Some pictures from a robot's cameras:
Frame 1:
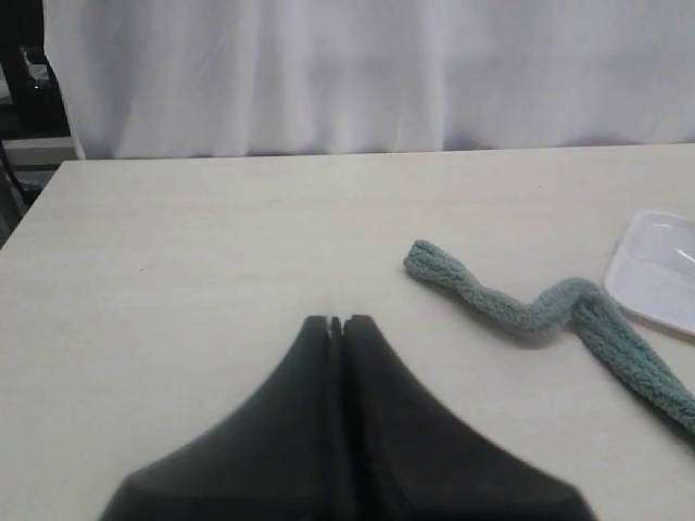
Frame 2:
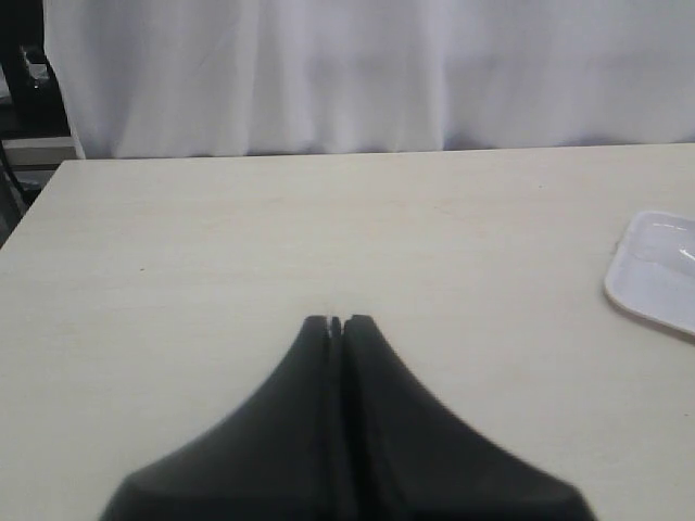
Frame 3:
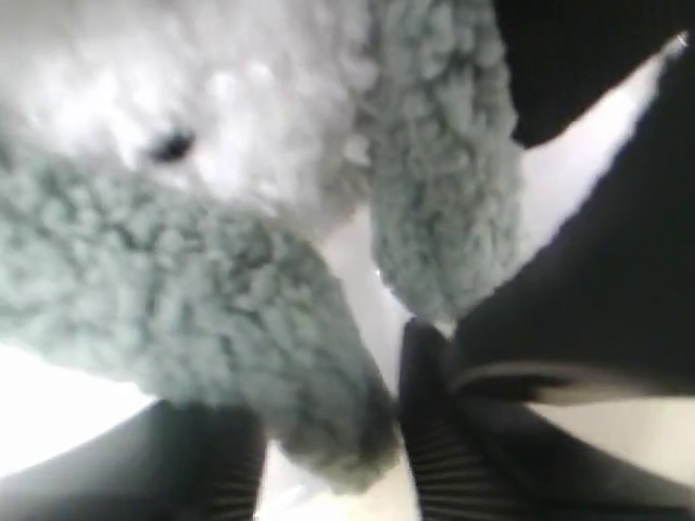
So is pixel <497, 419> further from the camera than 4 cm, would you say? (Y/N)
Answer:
Y
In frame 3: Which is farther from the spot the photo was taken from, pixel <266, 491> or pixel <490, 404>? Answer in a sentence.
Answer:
Pixel <266, 491> is further away.
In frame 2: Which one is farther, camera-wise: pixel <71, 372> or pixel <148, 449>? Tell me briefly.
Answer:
pixel <71, 372>
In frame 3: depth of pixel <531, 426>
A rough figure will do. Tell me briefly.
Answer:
8 cm or so.
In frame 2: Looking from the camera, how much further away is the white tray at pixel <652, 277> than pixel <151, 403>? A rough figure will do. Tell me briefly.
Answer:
by 12 cm
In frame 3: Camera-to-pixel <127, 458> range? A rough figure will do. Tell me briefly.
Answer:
About 6 cm from the camera.
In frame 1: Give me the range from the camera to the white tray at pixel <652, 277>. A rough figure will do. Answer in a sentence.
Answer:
It's about 47 cm away.
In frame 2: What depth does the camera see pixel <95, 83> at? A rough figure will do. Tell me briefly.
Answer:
Roughly 62 cm.
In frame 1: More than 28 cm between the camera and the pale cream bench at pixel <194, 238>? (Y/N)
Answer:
Y
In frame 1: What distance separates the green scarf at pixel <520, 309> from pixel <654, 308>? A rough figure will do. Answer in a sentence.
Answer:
It's about 12 cm.
